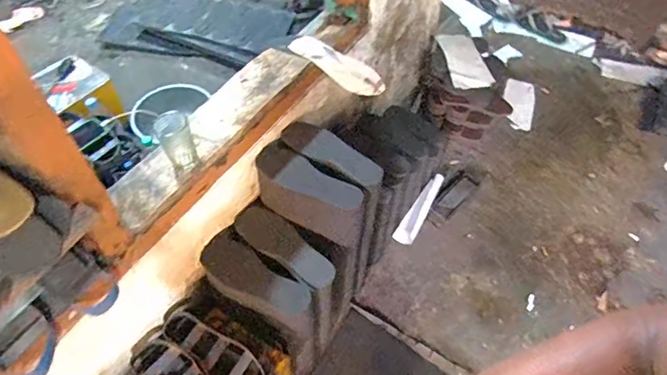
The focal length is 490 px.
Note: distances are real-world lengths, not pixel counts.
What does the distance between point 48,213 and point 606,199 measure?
5.556 ft

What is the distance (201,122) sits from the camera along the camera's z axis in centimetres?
100.0

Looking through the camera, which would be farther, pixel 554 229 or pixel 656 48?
pixel 656 48

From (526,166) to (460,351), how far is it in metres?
0.75

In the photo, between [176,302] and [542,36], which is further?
[542,36]

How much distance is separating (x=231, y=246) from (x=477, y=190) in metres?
0.95

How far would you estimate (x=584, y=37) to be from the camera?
205.5 cm

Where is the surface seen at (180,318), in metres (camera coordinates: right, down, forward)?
(-0.312, 0.267, 0.989)

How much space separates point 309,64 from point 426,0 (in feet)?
1.86

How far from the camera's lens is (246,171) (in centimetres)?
111.3

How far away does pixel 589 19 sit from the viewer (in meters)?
2.08

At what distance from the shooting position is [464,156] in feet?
5.69

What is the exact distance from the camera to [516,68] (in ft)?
6.47

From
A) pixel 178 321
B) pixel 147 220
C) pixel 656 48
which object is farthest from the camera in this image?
pixel 656 48

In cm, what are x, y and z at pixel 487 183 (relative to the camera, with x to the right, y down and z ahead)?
(54.7, -1.4, 172.0)

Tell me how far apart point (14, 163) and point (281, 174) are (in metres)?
0.57

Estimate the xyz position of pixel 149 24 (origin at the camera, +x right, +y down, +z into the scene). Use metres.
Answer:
(-0.805, -0.710, 2.123)

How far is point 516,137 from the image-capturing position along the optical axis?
1.80m

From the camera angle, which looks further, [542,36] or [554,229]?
[542,36]

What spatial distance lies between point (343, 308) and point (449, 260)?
40.5 cm

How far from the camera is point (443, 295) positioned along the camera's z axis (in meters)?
1.52

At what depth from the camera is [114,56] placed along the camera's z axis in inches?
79.41

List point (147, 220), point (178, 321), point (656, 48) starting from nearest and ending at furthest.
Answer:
point (147, 220)
point (178, 321)
point (656, 48)
